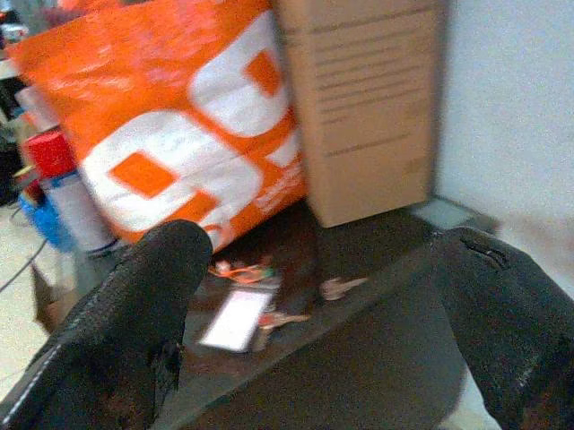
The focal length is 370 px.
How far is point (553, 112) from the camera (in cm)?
41.8
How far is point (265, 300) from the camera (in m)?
0.45
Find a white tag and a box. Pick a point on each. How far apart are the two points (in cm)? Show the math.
White tag: at (230, 331), depth ≈ 41.9 cm
Box: at (361, 55), depth ≈ 43.0 cm
Difference in the image plane ≈ 35.8 cm
Depth difference = 43.0 - 41.9 = 1.1 cm
Straight-line distance = √(difference in the image plane² + depth difference²) = √(35.8² + 1.1²) = 35.8 cm
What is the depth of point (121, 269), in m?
0.07
